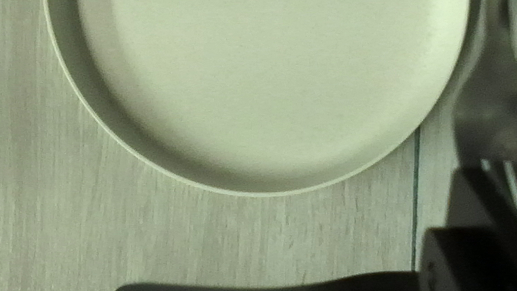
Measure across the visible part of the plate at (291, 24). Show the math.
Physical size ≈ 24.7 cm
Edges: (49, 24), (466, 24)
Size in pixels = 466 - 49 = 417 px
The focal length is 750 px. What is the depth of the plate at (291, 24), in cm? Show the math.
Depth = focal length * physical size / size in pixels = 750 * 24.7 / 417 = 44.4 cm
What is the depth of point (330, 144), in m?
0.46
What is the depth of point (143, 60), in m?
0.45
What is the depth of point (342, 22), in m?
0.46
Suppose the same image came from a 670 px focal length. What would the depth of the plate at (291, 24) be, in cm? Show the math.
Depth = focal length * physical size / size in pixels = 670 * 24.7 / 417 = 39.7 cm
